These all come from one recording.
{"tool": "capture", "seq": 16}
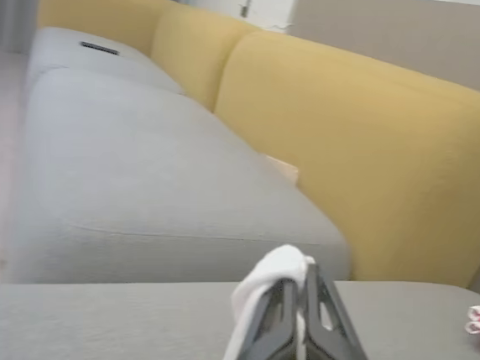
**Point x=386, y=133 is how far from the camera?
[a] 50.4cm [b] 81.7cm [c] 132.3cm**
b

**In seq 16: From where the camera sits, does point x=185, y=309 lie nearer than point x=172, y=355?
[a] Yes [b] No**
b

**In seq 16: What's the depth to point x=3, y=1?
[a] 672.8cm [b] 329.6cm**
b

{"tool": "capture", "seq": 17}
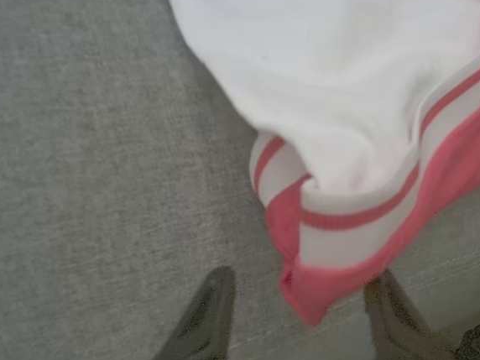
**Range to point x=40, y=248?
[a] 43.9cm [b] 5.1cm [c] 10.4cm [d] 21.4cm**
c

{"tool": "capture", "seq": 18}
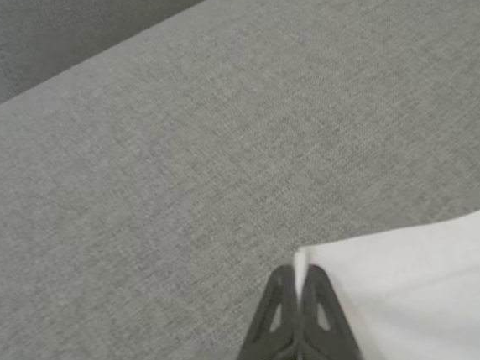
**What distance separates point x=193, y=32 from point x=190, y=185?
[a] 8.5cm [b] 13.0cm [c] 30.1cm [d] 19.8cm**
a

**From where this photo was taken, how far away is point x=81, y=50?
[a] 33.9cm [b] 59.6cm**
a

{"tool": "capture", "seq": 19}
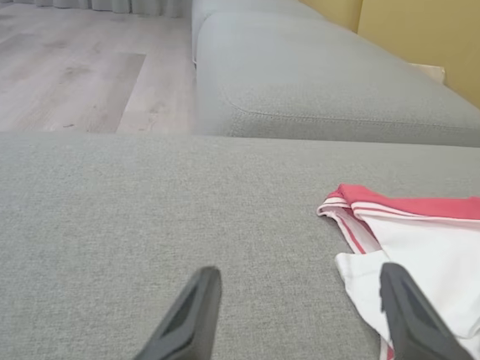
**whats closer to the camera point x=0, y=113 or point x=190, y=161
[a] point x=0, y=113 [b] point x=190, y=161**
b

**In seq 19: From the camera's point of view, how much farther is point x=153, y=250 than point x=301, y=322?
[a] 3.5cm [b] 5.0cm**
b

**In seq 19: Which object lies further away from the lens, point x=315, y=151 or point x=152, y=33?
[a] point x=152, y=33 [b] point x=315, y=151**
a

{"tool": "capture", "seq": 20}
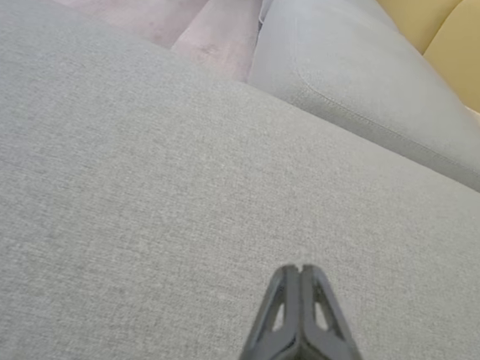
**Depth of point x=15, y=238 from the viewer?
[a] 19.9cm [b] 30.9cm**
a

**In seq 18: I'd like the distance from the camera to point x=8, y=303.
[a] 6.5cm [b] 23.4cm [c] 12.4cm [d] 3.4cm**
c

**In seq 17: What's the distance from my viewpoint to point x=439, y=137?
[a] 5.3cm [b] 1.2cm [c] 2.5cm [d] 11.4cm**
d

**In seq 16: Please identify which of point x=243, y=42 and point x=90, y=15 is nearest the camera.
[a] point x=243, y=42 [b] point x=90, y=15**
a

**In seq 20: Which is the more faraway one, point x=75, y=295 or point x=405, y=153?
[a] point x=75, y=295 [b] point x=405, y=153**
b

